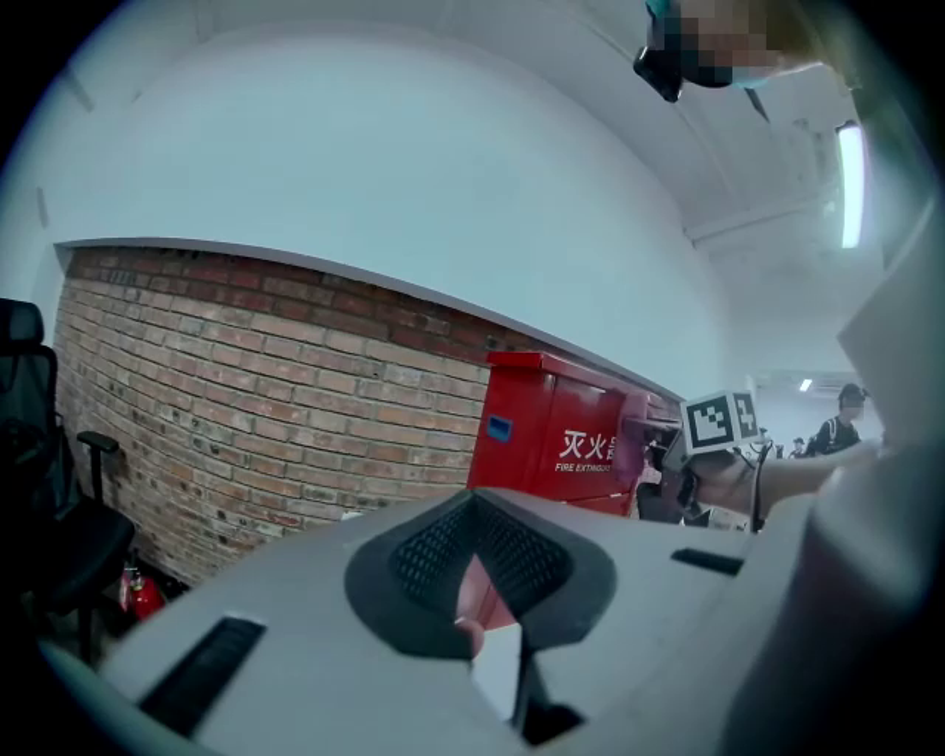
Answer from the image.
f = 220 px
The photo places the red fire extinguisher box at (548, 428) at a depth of thirty-one centimetres.
